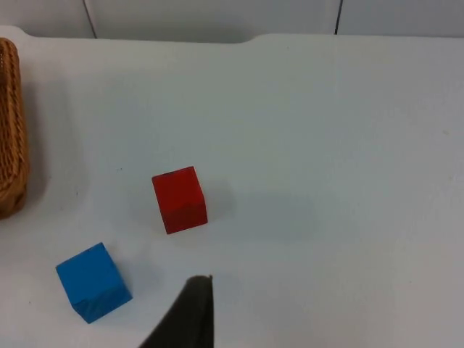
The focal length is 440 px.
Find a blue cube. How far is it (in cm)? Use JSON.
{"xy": [93, 281], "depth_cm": 41.9}
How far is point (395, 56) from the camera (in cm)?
66.1
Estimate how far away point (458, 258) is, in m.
0.47
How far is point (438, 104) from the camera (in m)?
0.60
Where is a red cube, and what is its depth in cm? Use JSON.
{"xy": [179, 199], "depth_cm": 46.9}
